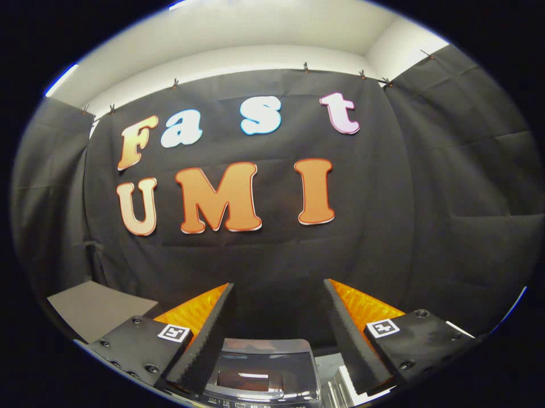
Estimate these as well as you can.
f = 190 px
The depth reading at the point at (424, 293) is 58.5 cm.
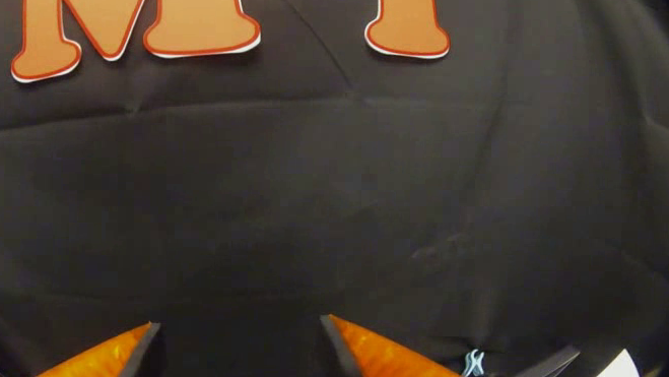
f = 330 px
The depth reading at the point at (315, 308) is 60.0 cm.
